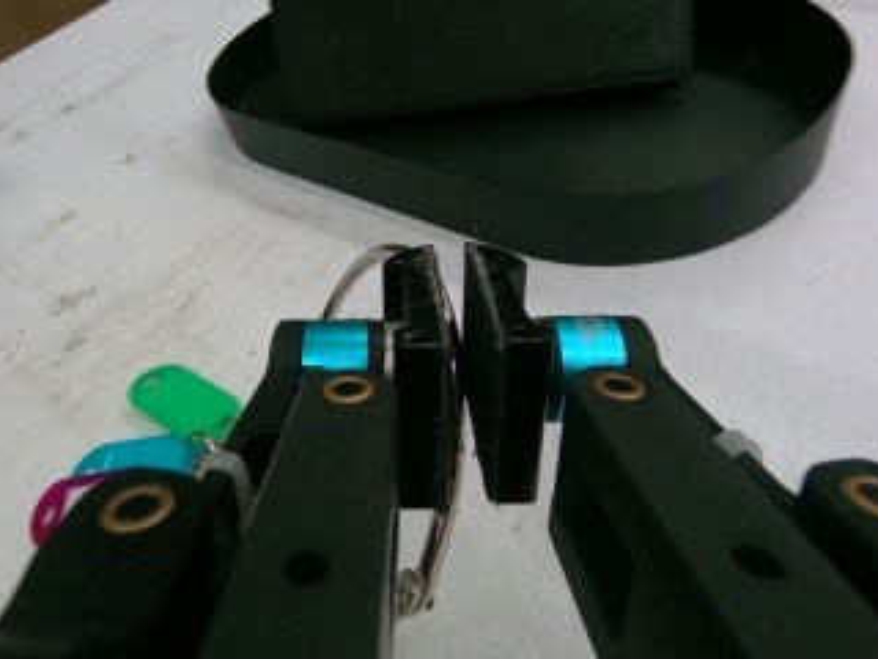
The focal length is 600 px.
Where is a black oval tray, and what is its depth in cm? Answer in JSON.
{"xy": [624, 174], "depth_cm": 22.9}
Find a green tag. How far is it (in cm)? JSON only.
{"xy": [179, 399], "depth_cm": 19.9}
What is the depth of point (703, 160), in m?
0.222
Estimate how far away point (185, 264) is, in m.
0.258
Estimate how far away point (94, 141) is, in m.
0.368
